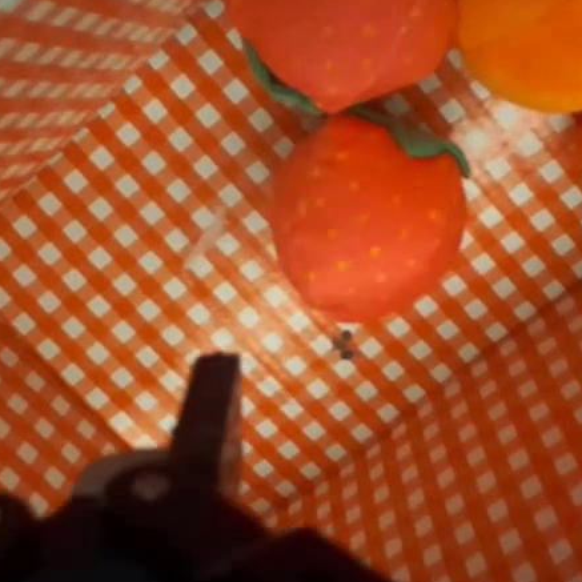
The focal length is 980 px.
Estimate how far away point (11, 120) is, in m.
0.222
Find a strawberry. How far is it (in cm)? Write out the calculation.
Pixel: (368, 199)
Edge pixels: (324, 313), (403, 128)
Size in the image = √((403 - 324)² + (313 - 128)²) = 201 px
Real size ≈ 5.0 cm
Depth = focal length × real size / size in the image = 980 × 5.0 / 201 = 24.4 cm
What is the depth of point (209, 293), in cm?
29.0
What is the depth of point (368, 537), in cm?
27.9
